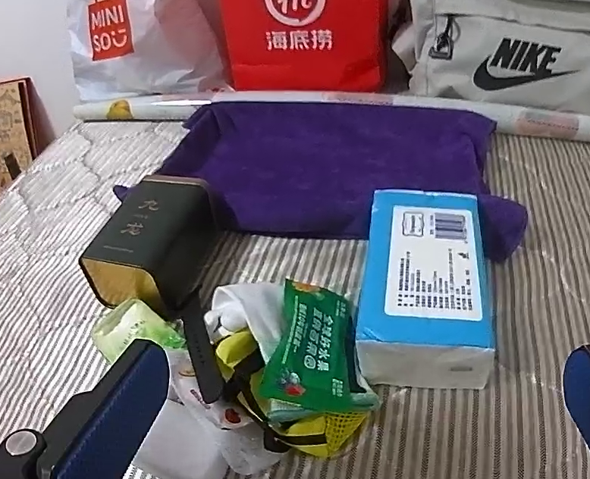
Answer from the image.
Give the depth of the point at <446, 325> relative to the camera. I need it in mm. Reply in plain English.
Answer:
The point at <446, 325> is at a depth of 280 mm.
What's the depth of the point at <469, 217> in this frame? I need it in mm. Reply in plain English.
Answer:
In camera coordinates, the point at <469, 217> has a depth of 353 mm.
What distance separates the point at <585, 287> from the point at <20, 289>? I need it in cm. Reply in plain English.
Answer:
The distance separating the point at <585, 287> and the point at <20, 289> is roughly 55.1 cm.
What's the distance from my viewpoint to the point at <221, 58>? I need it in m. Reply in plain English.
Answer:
From where the picture was taken, the point at <221, 58> is about 0.683 m away.
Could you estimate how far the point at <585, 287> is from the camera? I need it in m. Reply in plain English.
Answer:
The depth of the point at <585, 287> is 0.355 m.
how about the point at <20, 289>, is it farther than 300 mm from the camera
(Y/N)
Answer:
Y
